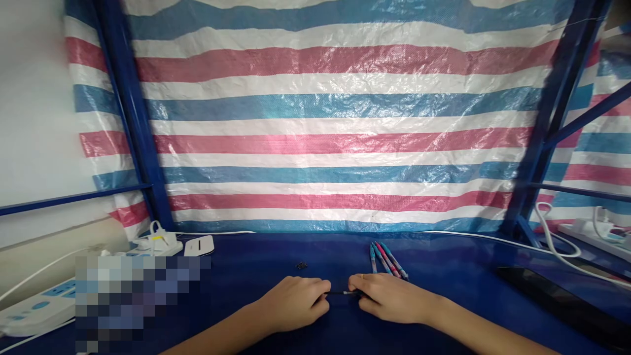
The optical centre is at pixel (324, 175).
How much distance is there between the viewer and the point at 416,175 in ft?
1.705

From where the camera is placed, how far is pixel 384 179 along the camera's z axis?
0.539m

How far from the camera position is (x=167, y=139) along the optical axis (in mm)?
507

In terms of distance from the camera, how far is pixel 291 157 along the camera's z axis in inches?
19.66

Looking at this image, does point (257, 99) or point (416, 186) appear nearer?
point (257, 99)

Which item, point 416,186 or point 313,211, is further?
point 313,211

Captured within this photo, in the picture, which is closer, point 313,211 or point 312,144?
point 312,144

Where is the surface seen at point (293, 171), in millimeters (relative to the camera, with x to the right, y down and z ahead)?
(-103, -19, 521)

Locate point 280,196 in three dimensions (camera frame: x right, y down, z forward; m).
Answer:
(-0.157, 0.101, 0.565)

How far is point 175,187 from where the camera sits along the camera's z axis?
0.549 meters

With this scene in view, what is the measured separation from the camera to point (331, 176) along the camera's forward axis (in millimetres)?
528

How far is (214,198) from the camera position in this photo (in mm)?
568

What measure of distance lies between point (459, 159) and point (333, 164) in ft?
1.244

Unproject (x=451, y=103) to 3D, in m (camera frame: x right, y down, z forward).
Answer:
(0.356, -0.269, 0.443)

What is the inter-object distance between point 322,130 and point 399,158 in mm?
274

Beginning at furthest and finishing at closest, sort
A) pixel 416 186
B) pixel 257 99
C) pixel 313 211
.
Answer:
pixel 313 211
pixel 416 186
pixel 257 99

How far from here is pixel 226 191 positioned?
1.831ft

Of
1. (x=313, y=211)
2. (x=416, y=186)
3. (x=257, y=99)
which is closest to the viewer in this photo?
(x=257, y=99)

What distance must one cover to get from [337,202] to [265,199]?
0.856 feet

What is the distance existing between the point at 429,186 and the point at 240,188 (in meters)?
0.634

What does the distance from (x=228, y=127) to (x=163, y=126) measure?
8.11 inches

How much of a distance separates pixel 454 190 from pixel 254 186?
65.9cm

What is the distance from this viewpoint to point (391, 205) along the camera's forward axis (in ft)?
1.754
